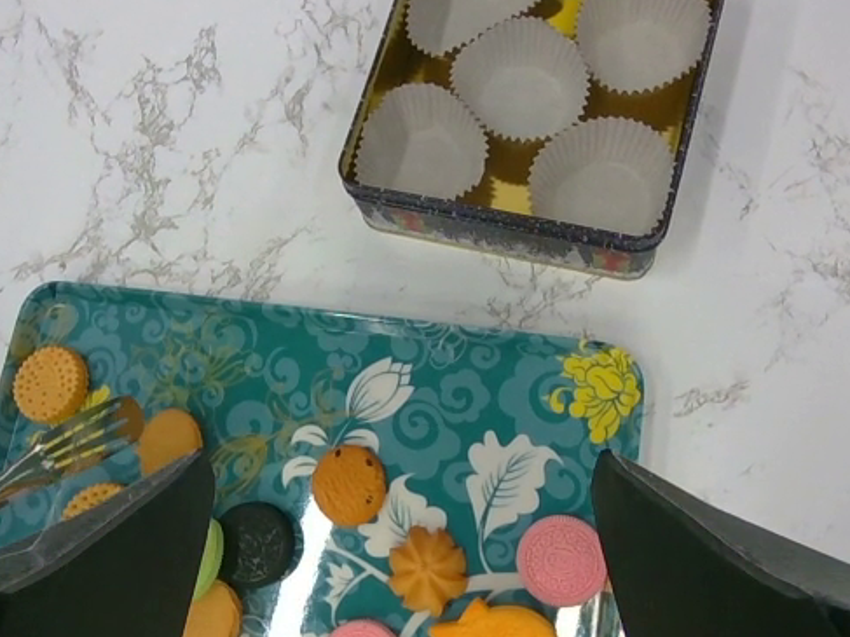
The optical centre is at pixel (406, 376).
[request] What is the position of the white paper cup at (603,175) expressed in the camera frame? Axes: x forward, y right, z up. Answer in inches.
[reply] [14.8, 4.2, 4.4]
